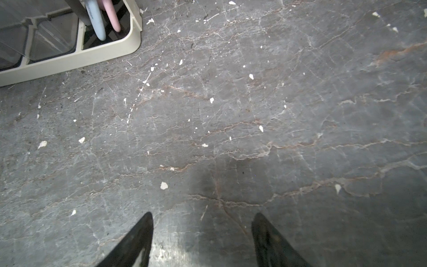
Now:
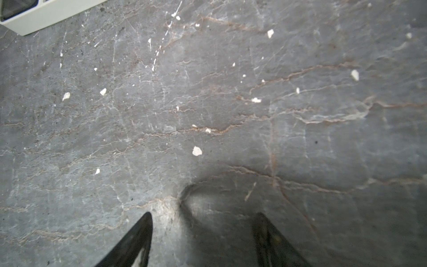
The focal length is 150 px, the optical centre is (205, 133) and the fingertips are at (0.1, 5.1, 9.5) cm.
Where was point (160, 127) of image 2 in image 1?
[133, 168]
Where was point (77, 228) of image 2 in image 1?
out of view
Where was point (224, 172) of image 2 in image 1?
[185, 200]
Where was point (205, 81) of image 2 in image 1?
[169, 132]
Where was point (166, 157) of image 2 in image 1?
[139, 193]
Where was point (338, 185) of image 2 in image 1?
[258, 200]
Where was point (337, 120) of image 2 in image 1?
[254, 157]
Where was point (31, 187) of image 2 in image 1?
out of view
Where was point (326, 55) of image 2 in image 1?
[245, 115]
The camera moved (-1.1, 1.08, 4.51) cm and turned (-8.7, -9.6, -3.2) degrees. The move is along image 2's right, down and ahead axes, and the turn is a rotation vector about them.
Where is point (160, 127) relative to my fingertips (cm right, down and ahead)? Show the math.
In image 1: (133, 168)
Lens distortion: small, but non-square pixels can throw off triangulation
Estimated depth ≈ 12.5 cm
Right of the camera = (x - centre x) × depth / focal length = (160 - 205) × 12.5 / 150 = -3.8 cm
Down from the camera = (y - centre y) × depth / focal length = (127 - 133) × 12.5 / 150 = -0.5 cm
Offset = (right, down, depth) - fingertips = (-3.8, -0.5, 12.5) - (0.1, 5.1, 9.5) = (-3.9, -5.6, 3.0) cm
Between the fingers? no
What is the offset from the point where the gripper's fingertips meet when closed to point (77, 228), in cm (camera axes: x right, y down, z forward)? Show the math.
In image 1: out of view, so can't triangulate
Estimated depth ≈ 13.7 cm
Right of the camera ≈ -11.7 cm
Down from the camera ≈ 8.1 cm
Offset = (right, down, depth) - fingertips = (-11.7, 8.1, 13.7) - (0.1, 5.1, 9.5) = (-11.8, 3.0, 4.2) cm
Between the fingers? no
